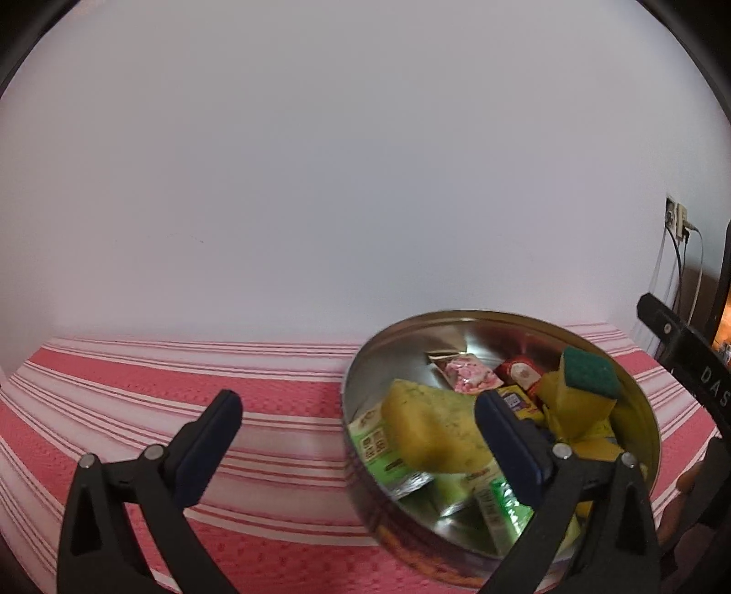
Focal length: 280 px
The pink flowered packet at (471, 377) is further than the round metal tin at (361, 402) by how much? Answer in m. Reply in plain English.
Answer: The gap is 0.044 m.
In this photo, does the point at (376, 119) lie less than 0.11 m from the point the shot was taken from? Write 1 for yes and 0 for no.
Answer: 0
please estimate depth for the point at (248, 127)
Answer in m. Reply in plain English.
Answer: The depth is 0.253 m.
